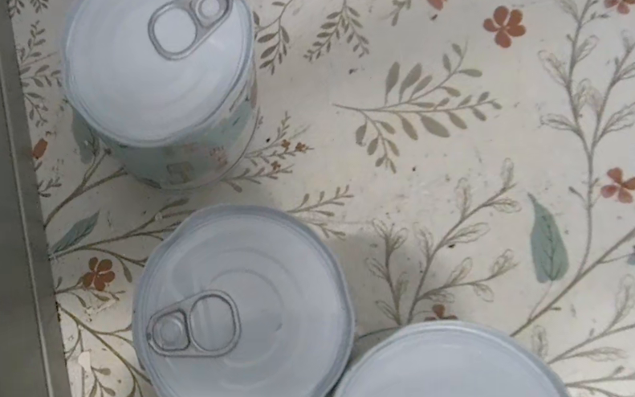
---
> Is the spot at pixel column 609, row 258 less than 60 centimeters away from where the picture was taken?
Yep
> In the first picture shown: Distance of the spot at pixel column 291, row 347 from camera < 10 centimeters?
Nope
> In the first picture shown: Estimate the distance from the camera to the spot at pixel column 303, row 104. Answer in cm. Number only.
26.8
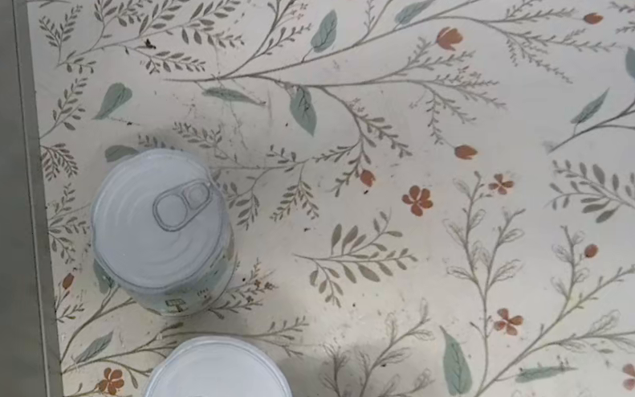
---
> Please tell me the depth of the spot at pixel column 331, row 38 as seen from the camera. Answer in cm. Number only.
39.5
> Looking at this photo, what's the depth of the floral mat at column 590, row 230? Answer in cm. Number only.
35.2
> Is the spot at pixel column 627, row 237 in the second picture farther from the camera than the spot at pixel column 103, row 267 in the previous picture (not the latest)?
Yep
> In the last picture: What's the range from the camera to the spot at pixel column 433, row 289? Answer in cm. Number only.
33.3
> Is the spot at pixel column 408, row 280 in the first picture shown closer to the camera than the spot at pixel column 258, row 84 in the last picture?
Yep
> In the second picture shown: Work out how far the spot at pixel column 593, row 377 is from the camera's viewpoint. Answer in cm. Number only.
32.1
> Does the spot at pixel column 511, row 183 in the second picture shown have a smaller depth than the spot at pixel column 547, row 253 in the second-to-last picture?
Nope
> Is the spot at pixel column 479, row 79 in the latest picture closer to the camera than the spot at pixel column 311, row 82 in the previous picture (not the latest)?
Nope
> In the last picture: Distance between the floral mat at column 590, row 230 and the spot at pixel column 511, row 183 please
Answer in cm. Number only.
4.6
